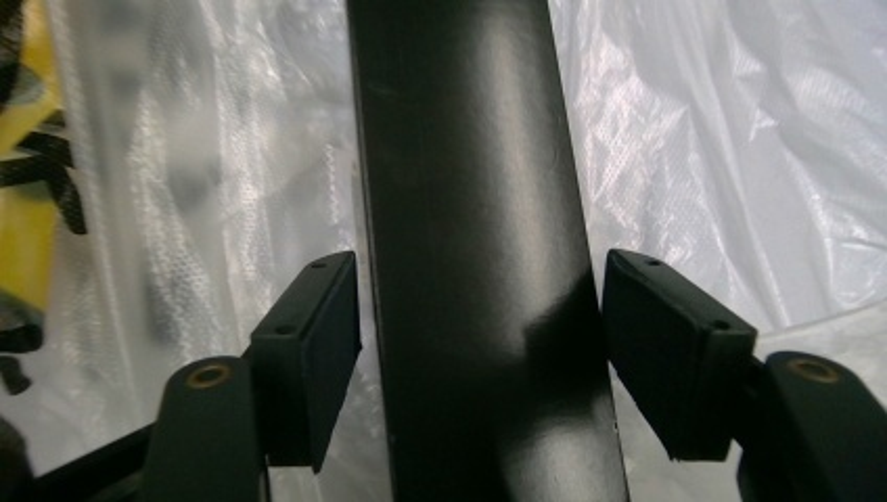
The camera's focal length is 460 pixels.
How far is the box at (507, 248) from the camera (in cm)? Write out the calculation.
Real span: about 4.0 cm
Endpoints: (372, 262), (586, 241)
Apparent span = sqrt((586 - 372)^2 + (262 - 241)^2) = 215 px
Depth = focal length * real span / apparent span = 460 * 4.0 / 215 = 8.6 cm
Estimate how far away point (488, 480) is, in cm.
7.3
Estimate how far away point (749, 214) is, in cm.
13.7
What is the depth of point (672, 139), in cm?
14.3
